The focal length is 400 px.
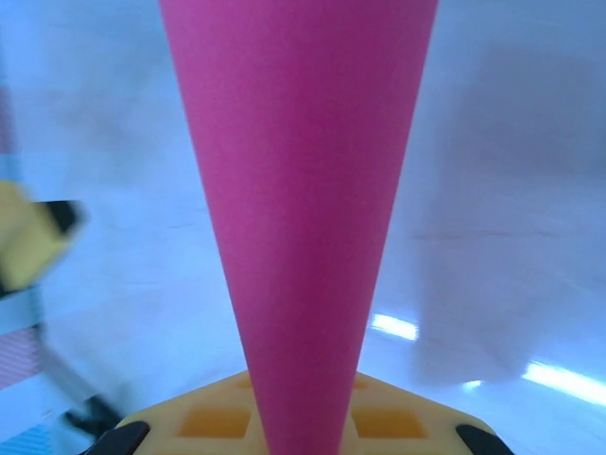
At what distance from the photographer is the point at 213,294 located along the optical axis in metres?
0.280

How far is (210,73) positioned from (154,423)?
2.15 inches

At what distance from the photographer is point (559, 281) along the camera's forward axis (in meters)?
0.145

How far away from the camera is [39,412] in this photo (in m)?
0.613

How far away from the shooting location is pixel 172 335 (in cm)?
32.7

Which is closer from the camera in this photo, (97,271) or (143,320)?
(143,320)

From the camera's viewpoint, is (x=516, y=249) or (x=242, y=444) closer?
(x=242, y=444)

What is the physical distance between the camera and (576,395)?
148 millimetres

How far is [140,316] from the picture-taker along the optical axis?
35.7 centimetres

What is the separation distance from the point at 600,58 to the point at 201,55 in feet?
0.454

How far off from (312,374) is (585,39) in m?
0.143

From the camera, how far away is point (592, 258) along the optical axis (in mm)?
137

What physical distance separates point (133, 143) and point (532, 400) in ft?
1.002

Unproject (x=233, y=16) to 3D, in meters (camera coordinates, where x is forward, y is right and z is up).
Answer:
(0.042, -0.007, 0.022)

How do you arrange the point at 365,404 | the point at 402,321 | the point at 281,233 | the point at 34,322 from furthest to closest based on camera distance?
the point at 34,322 → the point at 402,321 → the point at 365,404 → the point at 281,233

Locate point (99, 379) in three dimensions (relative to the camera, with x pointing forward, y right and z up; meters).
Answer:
(0.455, -0.239, -0.179)

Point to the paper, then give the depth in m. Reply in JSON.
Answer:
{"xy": [301, 193], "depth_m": 0.046}

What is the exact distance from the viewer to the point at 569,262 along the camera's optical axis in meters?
0.142
